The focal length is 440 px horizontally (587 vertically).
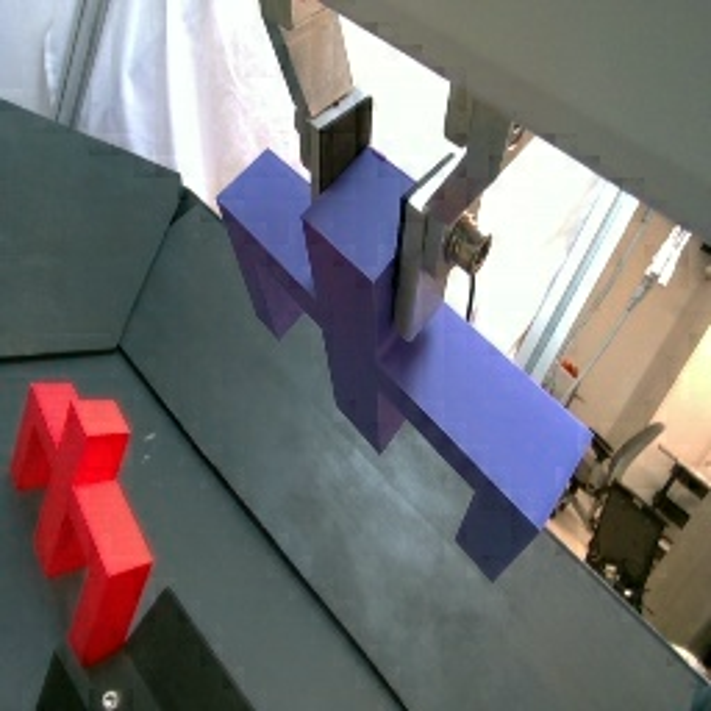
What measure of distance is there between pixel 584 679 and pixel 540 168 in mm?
395

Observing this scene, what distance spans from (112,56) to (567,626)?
2.985 feet

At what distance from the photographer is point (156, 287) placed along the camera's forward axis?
593mm

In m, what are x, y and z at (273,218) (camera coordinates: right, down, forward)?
(-0.031, -0.044, 0.181)

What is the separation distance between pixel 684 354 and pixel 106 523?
15.571 ft

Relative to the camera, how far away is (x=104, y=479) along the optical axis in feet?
1.022

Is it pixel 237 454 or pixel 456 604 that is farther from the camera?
pixel 237 454

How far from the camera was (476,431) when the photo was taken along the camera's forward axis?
137 mm

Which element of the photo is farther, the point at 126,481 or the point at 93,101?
the point at 93,101

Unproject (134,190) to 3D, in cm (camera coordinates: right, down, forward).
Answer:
(-28.9, -17.2, 58.7)

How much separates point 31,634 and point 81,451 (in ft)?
0.314

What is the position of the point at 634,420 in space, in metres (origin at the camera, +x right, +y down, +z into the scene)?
(2.633, 0.426, 3.944)

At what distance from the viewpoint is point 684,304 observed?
4.194 m

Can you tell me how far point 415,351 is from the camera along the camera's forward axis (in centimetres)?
14.9

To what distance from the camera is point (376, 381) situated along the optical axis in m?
0.157

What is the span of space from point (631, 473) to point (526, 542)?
4.536 metres

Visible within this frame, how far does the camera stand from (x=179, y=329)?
567 millimetres

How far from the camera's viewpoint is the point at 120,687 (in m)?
0.286

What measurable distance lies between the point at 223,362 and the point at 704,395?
4.494m

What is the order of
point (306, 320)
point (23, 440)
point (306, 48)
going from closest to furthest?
point (306, 48)
point (23, 440)
point (306, 320)

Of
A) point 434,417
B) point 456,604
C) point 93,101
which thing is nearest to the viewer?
point 434,417

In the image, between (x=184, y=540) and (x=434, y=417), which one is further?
(x=184, y=540)

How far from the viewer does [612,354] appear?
4.385 m
